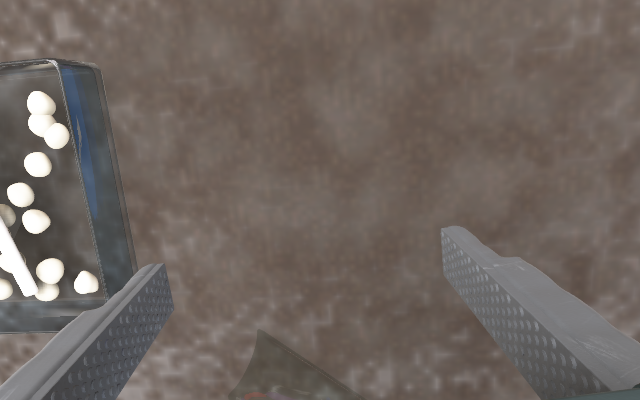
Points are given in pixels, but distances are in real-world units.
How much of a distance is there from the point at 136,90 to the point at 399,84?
0.199 meters

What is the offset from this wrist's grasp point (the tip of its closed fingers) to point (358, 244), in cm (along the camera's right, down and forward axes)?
(3.7, 0.3, 14.1)

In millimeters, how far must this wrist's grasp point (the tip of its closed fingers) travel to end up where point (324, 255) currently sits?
147

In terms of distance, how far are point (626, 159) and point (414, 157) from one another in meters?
0.149

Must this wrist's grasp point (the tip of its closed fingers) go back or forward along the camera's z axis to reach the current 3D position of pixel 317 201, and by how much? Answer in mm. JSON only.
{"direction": "forward", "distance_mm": 135}

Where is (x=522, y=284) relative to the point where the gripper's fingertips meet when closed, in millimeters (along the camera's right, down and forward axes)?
(70, -6, -70)

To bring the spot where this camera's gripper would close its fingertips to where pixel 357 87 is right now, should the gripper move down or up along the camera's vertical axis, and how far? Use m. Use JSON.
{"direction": "up", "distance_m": 0.115}

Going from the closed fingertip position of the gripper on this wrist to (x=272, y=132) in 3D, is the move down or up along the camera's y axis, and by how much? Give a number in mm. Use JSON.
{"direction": "up", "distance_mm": 84}

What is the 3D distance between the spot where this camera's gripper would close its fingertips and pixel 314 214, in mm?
140

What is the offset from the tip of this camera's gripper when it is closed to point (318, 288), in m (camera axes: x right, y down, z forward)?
(0.005, 0.040, 0.153)

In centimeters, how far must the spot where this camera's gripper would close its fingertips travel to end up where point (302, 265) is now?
15.1

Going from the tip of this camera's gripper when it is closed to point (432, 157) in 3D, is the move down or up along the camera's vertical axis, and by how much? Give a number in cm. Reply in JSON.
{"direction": "up", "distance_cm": 6.4}

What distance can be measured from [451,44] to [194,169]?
0.213m

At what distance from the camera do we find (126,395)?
404 millimetres

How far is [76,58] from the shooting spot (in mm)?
332

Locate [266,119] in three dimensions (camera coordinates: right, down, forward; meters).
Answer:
(-0.041, -0.061, 0.329)

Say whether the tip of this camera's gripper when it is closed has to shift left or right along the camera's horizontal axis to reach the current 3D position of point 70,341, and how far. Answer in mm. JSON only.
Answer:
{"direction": "left", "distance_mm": 71}

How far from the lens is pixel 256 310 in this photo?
0.369 m

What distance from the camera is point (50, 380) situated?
11.7 cm

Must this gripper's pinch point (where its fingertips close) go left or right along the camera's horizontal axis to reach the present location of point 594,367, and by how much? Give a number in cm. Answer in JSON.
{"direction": "right", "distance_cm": 6.7}
